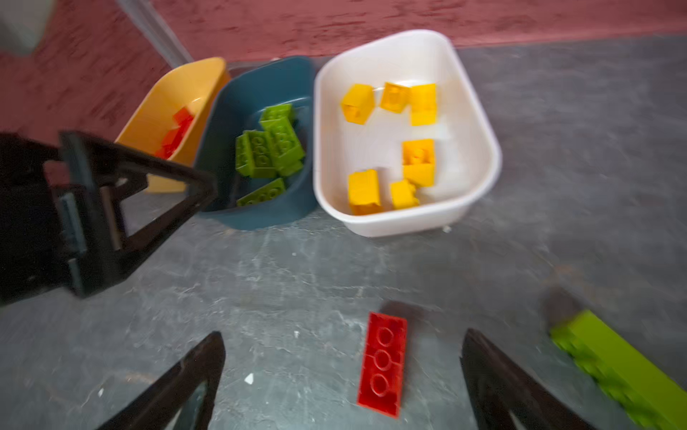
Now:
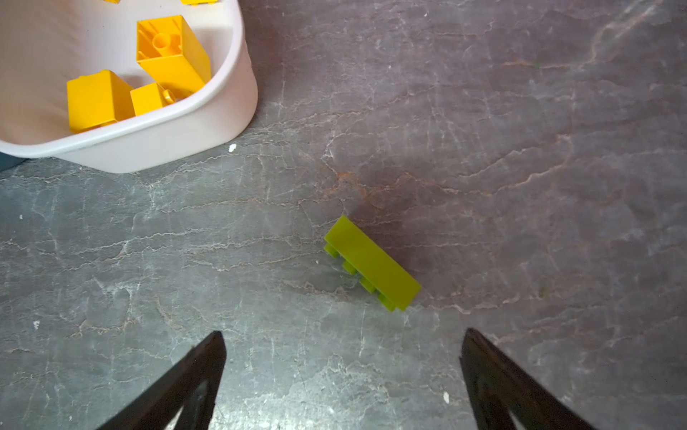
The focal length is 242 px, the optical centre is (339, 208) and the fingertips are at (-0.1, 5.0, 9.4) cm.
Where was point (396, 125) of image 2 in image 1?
[620, 232]
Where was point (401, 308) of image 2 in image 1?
out of view
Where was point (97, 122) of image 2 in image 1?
[366, 201]
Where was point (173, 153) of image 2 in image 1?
[411, 228]
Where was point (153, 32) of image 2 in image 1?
[413, 148]
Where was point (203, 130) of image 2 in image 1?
[442, 219]
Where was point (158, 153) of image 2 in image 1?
[403, 227]
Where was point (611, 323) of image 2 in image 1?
out of view
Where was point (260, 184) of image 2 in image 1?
[473, 263]
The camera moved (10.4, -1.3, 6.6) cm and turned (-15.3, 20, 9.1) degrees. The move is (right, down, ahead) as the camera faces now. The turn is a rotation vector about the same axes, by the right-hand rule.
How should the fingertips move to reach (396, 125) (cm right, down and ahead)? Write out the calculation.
Same point in image 1: (620, 232)
Lens distortion: small
With the camera's turn undone = (620, 232) rotated by (15.3, -20, -9.1) degrees = (475, 140)
Disparity in x = 475 - 396 = 79 px
Pixels from centre = 475 - 339 = 136 px
Depth = (focal length * move right - pixels from centre * move ahead) / disparity = (242 * 10.4 - 136 * 6.6) / 79 = (2516.8 - 897.6) / 79 = 1619.2 / 79 = 20.5 cm
Right of the camera ~ 4.8 cm
Down from the camera ~ -6.6 cm
From the fingertips = (right, down, depth) - fingertips = (4.8, -6.6, 20.5) - (-0.1, 5.0, 9.4) = (4.9, -11.6, 11.1) cm
If I closed now, would that point be between the fingertips? no
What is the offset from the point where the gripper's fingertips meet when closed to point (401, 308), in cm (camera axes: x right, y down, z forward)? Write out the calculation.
Same point in image 1: out of view, so can't triangulate
Estimated depth ~ 14.4 cm
Right of the camera ~ 3.7 cm
Down from the camera ~ 5.6 cm
From the fingertips = (right, down, depth) - fingertips = (3.7, 5.6, 14.4) - (-0.1, 5.0, 9.4) = (3.8, 0.6, 5.0) cm
If I closed now, would that point be between the fingertips? no
